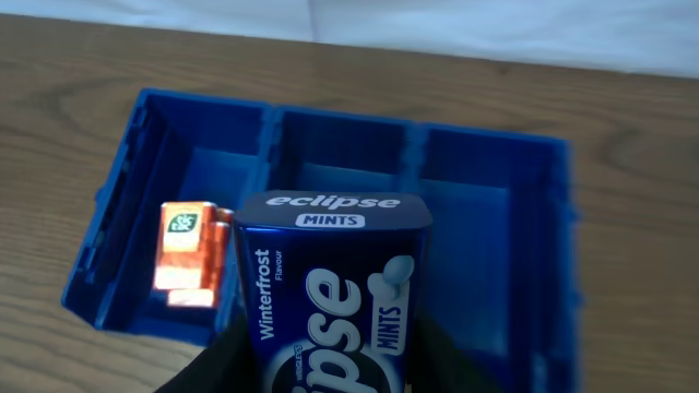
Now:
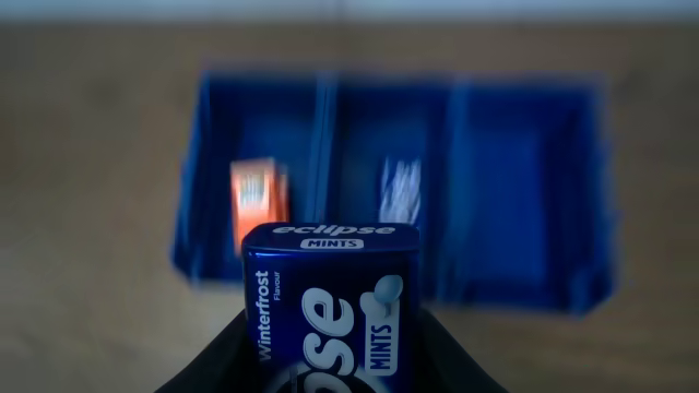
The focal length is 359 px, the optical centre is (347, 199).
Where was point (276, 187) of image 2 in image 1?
[212, 225]
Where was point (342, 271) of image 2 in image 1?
on the gripper
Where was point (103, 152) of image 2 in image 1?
[39, 165]
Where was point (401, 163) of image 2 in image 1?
hidden
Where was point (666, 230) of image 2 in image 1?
[648, 301]
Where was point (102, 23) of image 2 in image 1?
[63, 31]
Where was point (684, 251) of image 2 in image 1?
[667, 326]
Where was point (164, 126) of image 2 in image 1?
[110, 142]
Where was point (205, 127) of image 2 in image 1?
[134, 148]
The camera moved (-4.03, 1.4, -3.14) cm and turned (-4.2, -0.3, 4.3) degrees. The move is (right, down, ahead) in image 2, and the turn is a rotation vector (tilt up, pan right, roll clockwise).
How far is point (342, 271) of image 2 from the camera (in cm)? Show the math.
Same point in image 1: it moves with the camera, so can't triangulate
Estimated depth ≈ 6.9 cm
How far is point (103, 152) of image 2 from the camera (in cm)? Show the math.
Same point in image 1: (39, 165)
Lens distortion: small
Corrected for the turn = (39, 165) rotated by (4.2, 0.3, -4.3) degrees = (37, 162)
Parallax in x = 37 - 103 = -66 px
Pixels from centre = 37 - 347 = -310 px
Depth = (focal length * move right - pixels from centre * move ahead) / parallax = (359 * (-4.03) - (-310) * (-3.14)) / (-66) = (-1446.77 - 973.4) / (-66) = -2420.17 / (-66) = 36.7 cm
